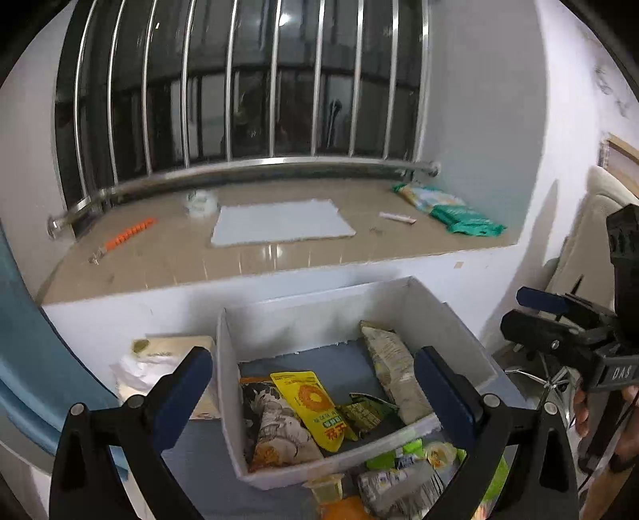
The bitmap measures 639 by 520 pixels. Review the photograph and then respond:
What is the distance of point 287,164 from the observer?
669 mm

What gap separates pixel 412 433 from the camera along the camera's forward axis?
194 millimetres

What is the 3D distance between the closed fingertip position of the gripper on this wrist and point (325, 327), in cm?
23.5

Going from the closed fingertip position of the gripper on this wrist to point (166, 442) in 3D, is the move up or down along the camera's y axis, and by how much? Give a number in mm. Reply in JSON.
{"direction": "down", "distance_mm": 21}

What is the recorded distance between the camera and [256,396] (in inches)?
10.51

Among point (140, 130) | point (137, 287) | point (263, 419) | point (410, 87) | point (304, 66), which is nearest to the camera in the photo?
point (263, 419)

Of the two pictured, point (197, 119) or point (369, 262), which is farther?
point (197, 119)

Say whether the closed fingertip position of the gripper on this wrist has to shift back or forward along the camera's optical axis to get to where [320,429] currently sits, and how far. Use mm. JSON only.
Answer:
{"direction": "forward", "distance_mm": 112}

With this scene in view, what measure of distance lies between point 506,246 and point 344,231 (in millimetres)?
458

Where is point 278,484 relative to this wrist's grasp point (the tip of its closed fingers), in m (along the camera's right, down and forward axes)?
(-0.037, 0.178, 0.052)

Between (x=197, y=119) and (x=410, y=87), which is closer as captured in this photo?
(x=197, y=119)

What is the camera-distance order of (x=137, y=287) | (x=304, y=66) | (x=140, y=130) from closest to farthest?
(x=137, y=287), (x=140, y=130), (x=304, y=66)

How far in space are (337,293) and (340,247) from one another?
12.0 cm

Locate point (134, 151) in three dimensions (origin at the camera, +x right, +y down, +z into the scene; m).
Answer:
(-0.545, -0.378, 0.519)

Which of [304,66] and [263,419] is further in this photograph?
[304,66]

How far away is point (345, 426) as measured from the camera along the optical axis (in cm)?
25.6

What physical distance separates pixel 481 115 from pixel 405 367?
779 mm

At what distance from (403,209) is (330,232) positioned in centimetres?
28.9

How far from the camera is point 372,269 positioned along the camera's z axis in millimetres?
398

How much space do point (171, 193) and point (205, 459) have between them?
0.785m

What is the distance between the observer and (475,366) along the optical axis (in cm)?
24.0

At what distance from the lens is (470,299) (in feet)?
1.868

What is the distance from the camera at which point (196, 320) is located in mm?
352

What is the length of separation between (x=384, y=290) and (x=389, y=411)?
0.572 feet

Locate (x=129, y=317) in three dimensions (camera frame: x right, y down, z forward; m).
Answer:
(-0.302, 0.065, 0.312)

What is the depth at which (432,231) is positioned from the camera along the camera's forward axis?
51.8 cm

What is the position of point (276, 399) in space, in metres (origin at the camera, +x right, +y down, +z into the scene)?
(-0.044, 0.140, 0.254)
